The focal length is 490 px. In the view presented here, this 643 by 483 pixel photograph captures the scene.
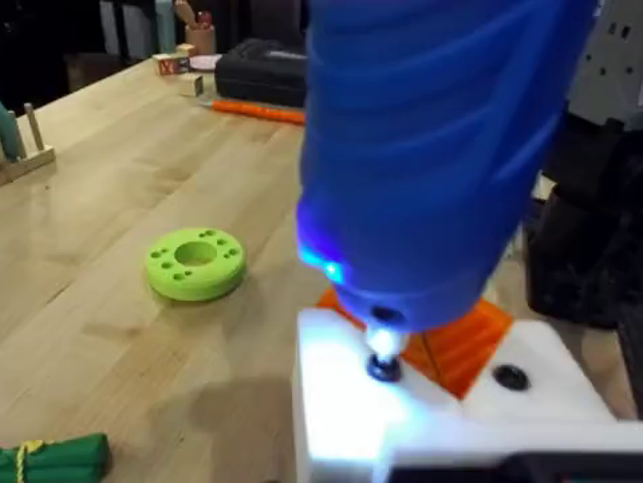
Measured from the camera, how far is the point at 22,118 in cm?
68.0

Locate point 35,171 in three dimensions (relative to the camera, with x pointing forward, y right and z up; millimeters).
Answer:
(563, -346, 85)

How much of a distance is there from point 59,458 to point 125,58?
2.485 meters

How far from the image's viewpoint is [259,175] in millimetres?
602

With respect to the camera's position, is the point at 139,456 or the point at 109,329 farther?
the point at 109,329

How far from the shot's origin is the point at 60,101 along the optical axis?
0.749m

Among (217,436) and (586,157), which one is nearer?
(217,436)

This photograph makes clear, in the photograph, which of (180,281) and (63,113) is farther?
(63,113)

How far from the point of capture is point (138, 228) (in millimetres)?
486

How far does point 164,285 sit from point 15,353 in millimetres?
120

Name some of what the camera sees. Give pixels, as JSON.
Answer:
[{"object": "screw", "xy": [383, 365]}, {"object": "white holder", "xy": [442, 416]}]

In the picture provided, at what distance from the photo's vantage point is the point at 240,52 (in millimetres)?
833

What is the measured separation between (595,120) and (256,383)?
317mm

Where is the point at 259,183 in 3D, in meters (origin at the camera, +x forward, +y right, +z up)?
(0.583, -0.075, 0.070)

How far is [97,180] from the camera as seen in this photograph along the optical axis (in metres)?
0.557

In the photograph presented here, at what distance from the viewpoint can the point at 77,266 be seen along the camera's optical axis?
1.411 feet

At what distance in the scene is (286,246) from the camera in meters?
0.485

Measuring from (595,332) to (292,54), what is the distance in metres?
0.652
